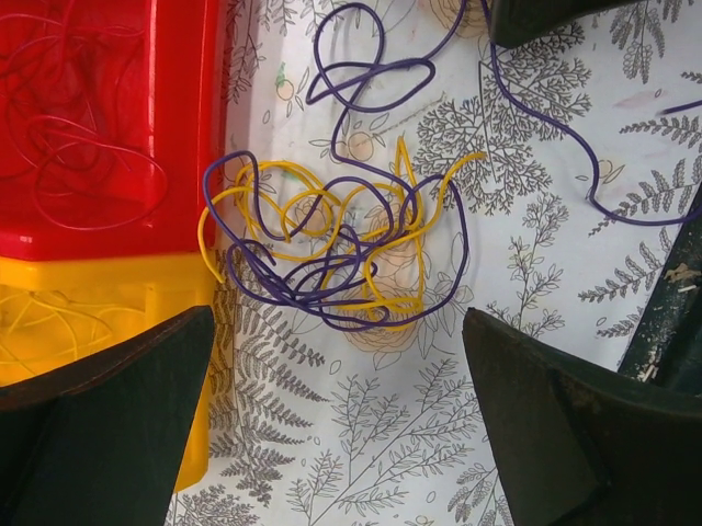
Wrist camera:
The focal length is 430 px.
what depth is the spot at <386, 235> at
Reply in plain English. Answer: The scene depth at the spot at <386, 235> is 199 millimetres.
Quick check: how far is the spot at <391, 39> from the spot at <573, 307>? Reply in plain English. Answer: The segment joining the spot at <391, 39> and the spot at <573, 307> has a length of 142 millimetres.
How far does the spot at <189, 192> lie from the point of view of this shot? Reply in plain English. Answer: From the lens, the spot at <189, 192> is about 170 millimetres away.
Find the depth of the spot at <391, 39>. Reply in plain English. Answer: In this image, the depth of the spot at <391, 39> is roughly 179 millimetres.
